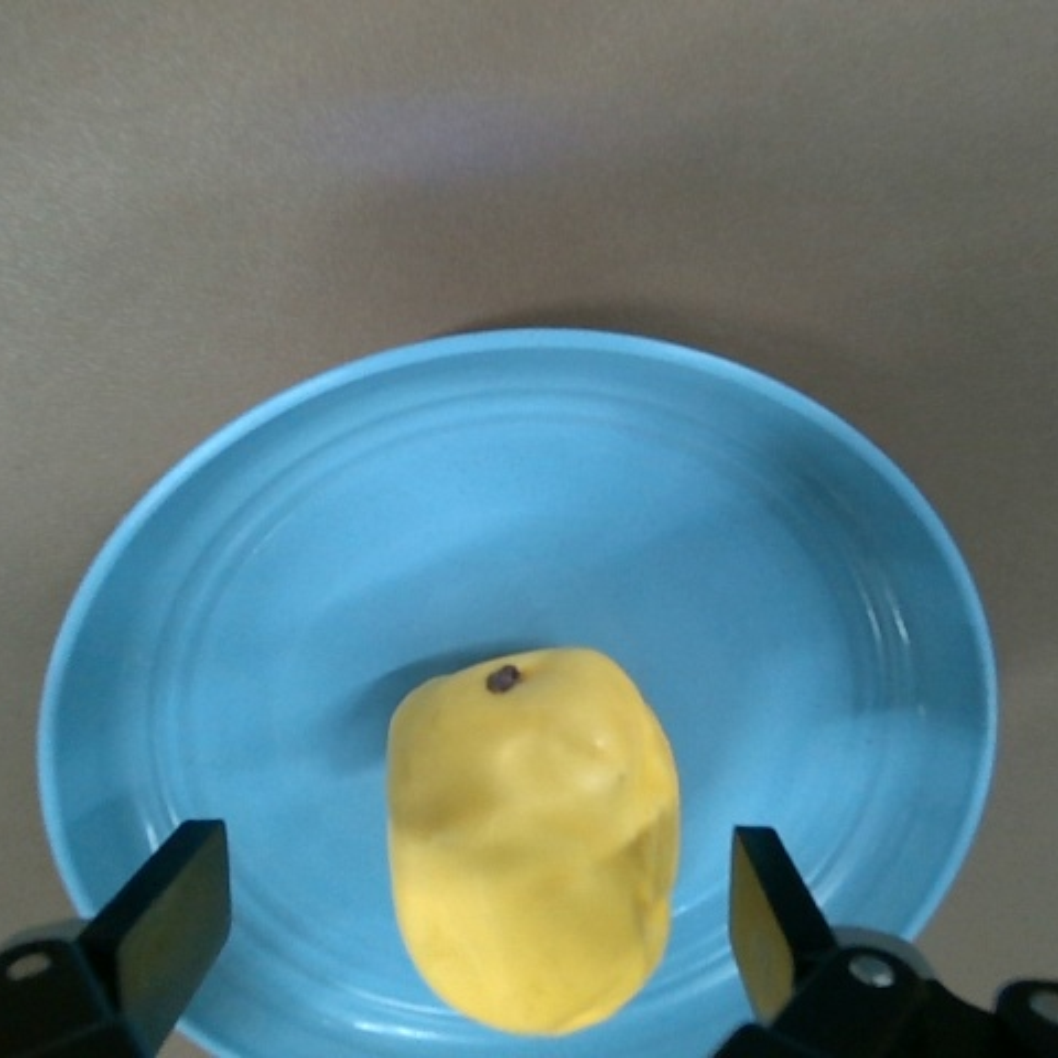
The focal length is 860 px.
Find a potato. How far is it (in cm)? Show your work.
Location: (534, 836)
Opposite edges: (389, 841), (679, 841)
Size in the image = 679 - 389 = 290 px
True size ≈ 5.6 cm
Depth = focal length · true size / size in the image = 860 · 5.6 / 290 = 16.6 cm
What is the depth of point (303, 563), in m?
0.179
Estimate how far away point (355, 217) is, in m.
0.161
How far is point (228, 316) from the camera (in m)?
0.165
